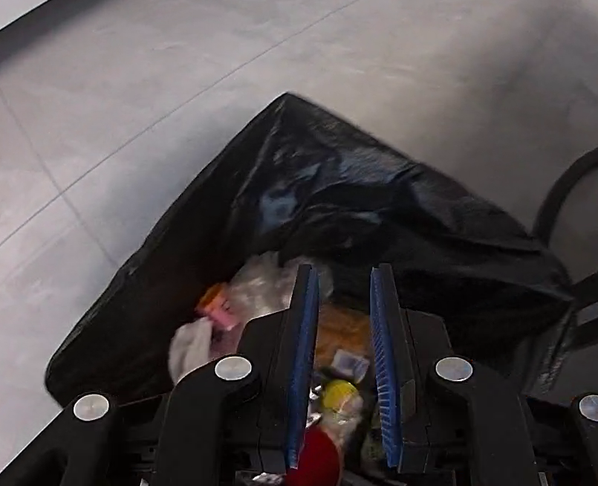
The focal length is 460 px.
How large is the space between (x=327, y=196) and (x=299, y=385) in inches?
13.36

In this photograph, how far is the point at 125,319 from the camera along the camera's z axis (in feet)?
1.137

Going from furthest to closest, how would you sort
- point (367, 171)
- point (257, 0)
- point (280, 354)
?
1. point (257, 0)
2. point (367, 171)
3. point (280, 354)

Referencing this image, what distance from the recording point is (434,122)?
0.676 meters

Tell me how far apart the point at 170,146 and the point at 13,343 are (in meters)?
0.343

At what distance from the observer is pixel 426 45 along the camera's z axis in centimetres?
74.6

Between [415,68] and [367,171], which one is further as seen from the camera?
[415,68]

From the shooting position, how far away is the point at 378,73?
70.3cm

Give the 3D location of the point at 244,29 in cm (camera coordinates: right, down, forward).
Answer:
(-9.9, -35.3, 70.8)

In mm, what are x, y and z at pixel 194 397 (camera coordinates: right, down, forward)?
(-18, 26, 73)

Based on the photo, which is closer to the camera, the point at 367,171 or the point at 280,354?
the point at 280,354

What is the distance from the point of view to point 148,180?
58.7cm

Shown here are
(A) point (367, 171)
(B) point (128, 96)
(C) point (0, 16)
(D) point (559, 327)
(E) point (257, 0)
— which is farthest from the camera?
(E) point (257, 0)

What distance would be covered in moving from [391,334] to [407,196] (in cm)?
30.1

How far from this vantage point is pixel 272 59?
689 millimetres

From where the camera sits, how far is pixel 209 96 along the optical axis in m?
0.648

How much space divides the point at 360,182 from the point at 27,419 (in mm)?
474

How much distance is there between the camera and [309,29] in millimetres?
724

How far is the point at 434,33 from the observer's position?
0.762 meters

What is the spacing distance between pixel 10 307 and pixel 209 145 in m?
0.351

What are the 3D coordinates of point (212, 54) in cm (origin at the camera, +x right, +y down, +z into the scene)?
(-14.3, -29.4, 68.0)

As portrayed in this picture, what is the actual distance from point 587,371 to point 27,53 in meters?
1.024

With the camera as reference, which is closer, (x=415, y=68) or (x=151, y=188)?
(x=151, y=188)
